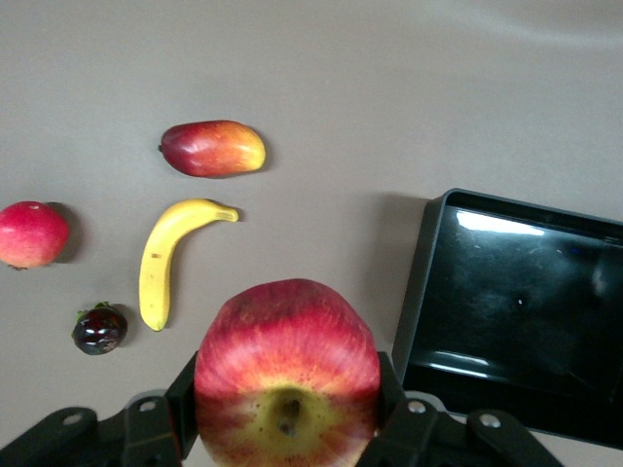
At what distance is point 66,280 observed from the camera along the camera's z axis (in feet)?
1.647

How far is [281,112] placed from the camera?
473 mm

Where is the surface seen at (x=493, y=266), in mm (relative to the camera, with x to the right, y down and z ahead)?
(240, 38, 505)

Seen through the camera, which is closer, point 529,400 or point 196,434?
point 196,434

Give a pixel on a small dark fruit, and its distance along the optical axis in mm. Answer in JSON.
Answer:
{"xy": [100, 330], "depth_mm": 468}

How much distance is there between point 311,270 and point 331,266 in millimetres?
28

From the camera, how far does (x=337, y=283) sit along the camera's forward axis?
0.508 metres

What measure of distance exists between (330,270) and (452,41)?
326mm

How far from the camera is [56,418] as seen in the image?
102 mm

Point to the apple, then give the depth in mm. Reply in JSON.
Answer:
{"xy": [287, 361], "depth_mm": 121}

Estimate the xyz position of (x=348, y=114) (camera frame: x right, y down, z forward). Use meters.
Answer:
(0.043, -0.155, 0.474)

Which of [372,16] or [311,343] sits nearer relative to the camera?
[311,343]

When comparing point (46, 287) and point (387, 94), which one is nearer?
point (387, 94)

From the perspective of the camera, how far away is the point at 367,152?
0.482 m

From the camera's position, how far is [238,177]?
0.484 m

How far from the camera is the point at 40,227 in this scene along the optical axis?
1.436ft

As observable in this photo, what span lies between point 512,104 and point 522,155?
6.5cm

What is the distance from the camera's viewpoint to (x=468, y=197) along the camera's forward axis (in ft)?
1.375

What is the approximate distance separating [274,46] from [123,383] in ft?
1.629

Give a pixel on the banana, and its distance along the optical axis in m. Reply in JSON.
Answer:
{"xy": [164, 260], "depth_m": 0.464}
